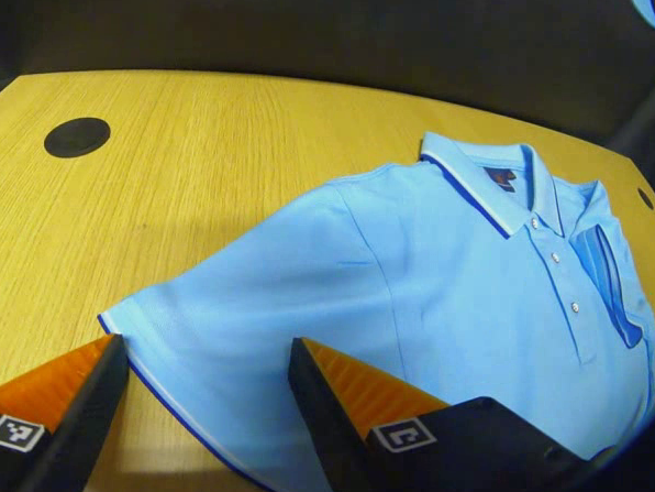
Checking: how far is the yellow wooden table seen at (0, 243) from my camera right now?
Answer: It's roughly 12.1 cm from the lens.
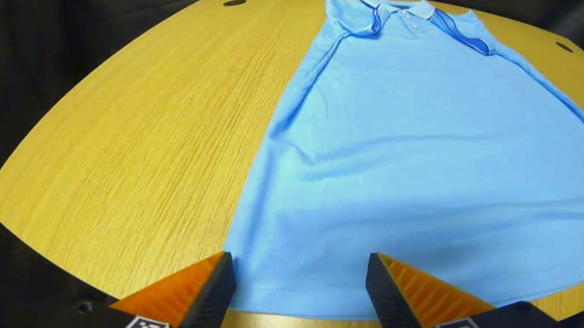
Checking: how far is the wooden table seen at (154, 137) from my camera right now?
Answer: It's roughly 24.4 cm from the lens.
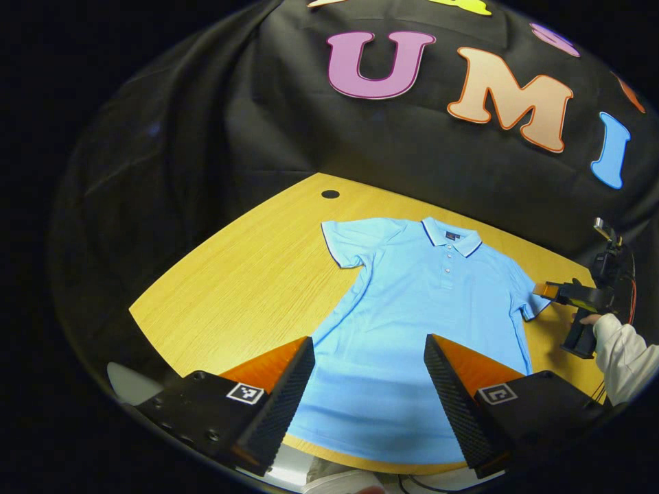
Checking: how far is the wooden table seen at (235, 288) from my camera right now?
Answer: It's roughly 38.4 cm from the lens.
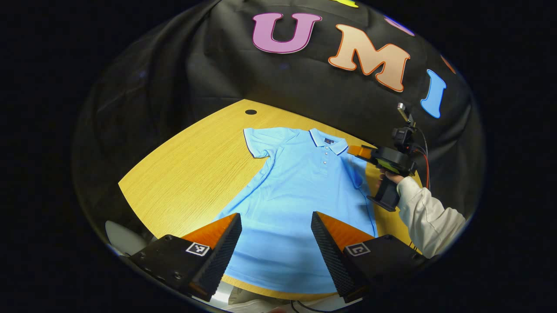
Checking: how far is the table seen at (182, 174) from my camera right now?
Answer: It's roughly 31.9 cm from the lens.
